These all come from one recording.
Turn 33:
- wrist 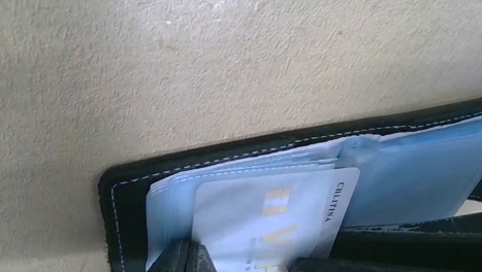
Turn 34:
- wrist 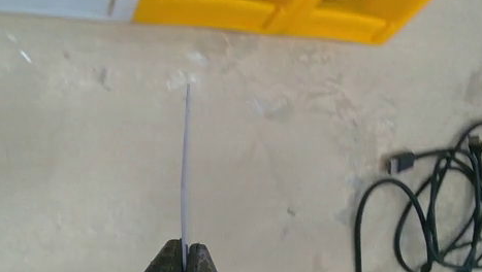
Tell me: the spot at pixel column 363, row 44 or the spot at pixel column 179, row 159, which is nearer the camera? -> the spot at pixel column 179, row 159
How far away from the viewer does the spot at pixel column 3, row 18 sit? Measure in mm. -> ~282 mm
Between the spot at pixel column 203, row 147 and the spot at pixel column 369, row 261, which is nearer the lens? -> the spot at pixel column 203, row 147
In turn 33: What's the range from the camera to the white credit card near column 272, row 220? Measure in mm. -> ~148 mm
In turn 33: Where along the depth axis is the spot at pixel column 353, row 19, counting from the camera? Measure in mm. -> ~118 mm
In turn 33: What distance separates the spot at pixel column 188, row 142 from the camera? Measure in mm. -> ~121 mm
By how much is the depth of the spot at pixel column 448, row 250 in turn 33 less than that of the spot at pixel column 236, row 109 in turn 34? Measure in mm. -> 242 mm
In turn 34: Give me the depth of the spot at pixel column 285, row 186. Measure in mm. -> ~434 mm
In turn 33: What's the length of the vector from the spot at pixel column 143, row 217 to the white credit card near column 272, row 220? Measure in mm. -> ~45 mm
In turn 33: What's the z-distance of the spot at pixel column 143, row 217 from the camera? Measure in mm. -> ~126 mm
